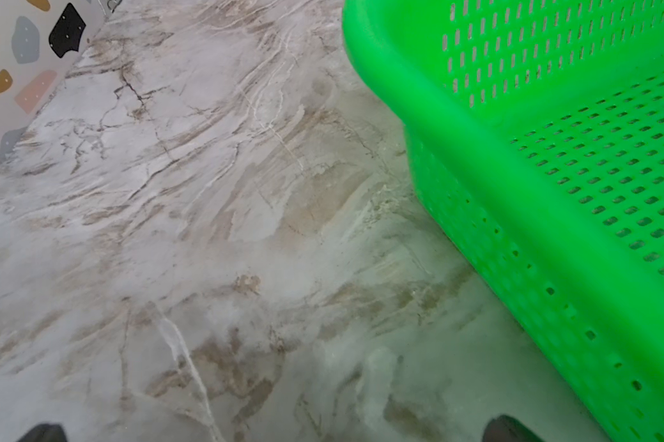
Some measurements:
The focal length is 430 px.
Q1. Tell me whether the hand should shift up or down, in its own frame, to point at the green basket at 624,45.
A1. Move the gripper up.

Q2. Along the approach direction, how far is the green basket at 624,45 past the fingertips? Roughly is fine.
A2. 19 centimetres forward.

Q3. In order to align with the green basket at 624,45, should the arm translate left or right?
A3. From what I can see, right.

